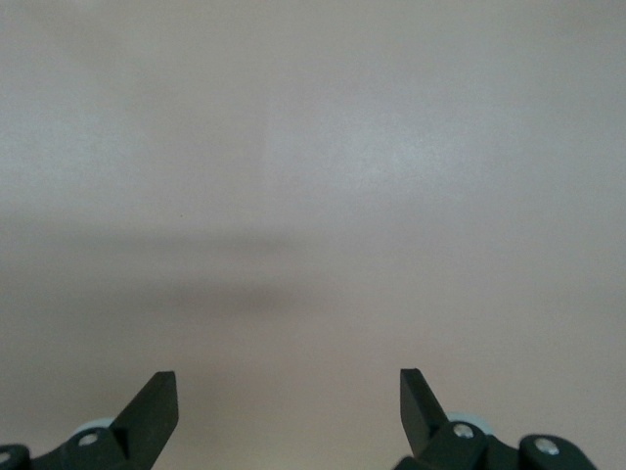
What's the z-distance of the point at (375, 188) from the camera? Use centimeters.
About 58.3cm
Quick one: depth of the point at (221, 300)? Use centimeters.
About 61.2cm
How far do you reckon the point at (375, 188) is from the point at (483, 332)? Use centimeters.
About 29.2cm
